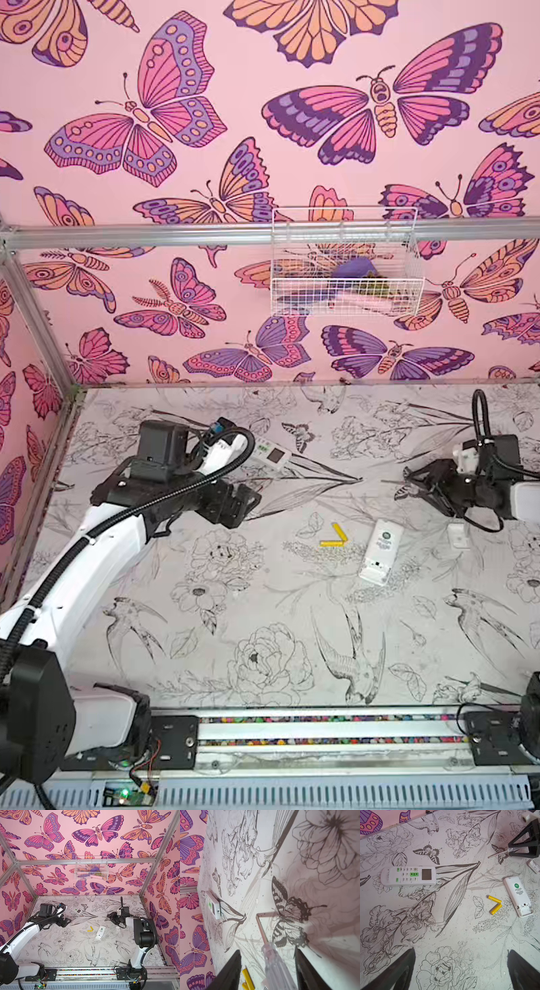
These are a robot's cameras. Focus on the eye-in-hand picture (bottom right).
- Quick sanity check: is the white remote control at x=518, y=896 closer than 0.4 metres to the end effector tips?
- Yep.
